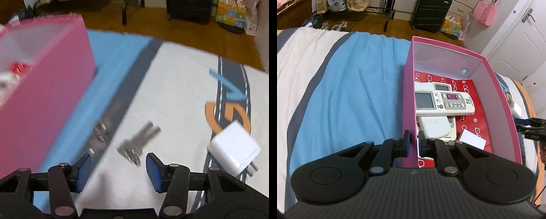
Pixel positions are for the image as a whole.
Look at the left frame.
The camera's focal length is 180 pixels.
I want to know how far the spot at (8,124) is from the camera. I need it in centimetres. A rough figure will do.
15 cm
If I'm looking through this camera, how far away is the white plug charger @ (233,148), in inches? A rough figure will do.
8 in
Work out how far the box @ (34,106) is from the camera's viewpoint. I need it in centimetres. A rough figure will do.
18 cm
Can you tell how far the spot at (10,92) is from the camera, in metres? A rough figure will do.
0.15 m
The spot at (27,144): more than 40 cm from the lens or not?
no
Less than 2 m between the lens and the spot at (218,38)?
yes
